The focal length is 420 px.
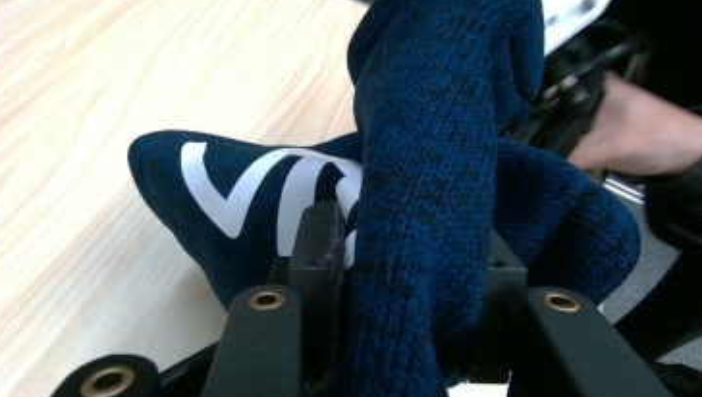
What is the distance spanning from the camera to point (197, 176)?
0.157 meters

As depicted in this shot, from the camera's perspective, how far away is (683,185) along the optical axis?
29.3cm

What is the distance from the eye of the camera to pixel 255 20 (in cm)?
36.3

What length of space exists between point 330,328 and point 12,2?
0.382m

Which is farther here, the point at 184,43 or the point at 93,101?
the point at 184,43

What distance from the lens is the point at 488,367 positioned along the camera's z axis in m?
0.078

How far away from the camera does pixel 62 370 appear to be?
19.4 centimetres

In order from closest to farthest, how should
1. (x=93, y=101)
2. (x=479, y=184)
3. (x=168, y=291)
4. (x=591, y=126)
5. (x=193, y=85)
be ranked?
(x=479, y=184)
(x=168, y=291)
(x=591, y=126)
(x=93, y=101)
(x=193, y=85)

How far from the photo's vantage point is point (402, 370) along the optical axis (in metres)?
0.065

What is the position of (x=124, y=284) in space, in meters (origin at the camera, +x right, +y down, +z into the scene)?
(-0.121, 0.046, 0.222)

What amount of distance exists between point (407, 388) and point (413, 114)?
0.047 m

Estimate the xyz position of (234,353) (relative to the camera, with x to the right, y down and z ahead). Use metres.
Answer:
(-0.016, 0.022, 0.058)

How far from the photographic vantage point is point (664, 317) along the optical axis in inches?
17.80

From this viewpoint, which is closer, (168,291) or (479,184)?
(479,184)

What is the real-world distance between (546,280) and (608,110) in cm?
21.2

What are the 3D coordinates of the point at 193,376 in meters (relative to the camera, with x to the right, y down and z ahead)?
(-0.026, 0.029, 0.067)

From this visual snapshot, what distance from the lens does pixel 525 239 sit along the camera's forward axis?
0.099m

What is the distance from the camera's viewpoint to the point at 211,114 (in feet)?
0.975

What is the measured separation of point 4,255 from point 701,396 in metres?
0.279

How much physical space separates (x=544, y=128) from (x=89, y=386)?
0.260m

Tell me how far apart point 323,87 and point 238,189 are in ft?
0.694

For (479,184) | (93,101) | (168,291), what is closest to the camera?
(479,184)
